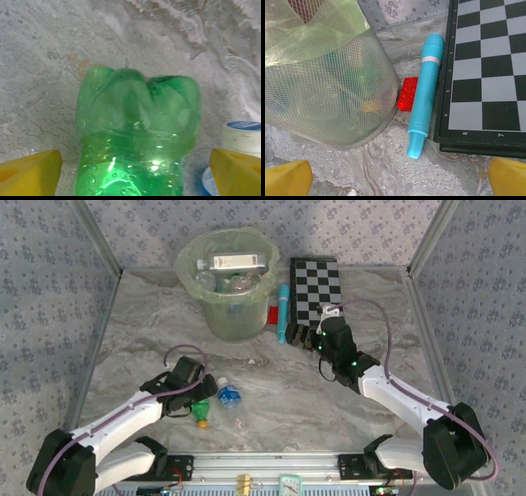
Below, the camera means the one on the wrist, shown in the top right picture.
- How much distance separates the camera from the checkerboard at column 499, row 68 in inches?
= 9.8
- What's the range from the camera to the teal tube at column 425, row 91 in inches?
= 11.5
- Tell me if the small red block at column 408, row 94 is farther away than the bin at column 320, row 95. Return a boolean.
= true
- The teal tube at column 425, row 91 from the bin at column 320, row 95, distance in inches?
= 6.3
